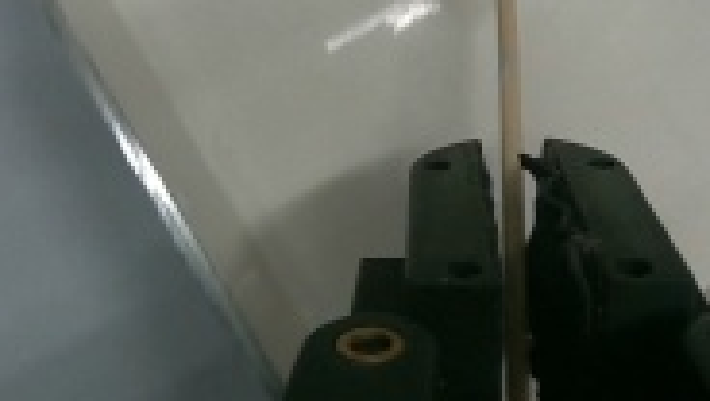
If I'm looking through this camera, how far away is the thin wooden stick at (x=503, y=13)?
roughly 0.11m
Next, the distance between the surface at (x=229, y=221) and the surface at (x=183, y=75).
roughly 0.02m
Need the closer of the surface at (x=627, y=260) and the surface at (x=183, y=75) to the camera.
the surface at (x=627, y=260)
How far off is the surface at (x=260, y=98) from whoever took this picture?
roughly 0.12m
